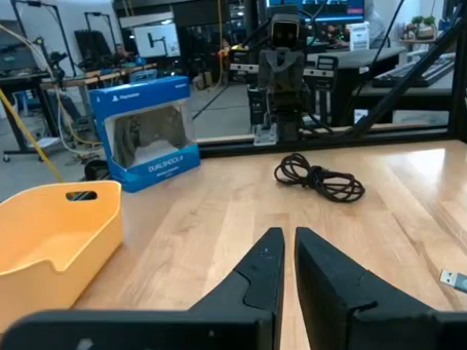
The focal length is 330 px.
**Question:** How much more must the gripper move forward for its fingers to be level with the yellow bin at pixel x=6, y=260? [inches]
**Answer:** 9.7in

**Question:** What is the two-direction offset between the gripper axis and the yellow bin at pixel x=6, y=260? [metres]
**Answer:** left: 0.315m and down: 0.163m

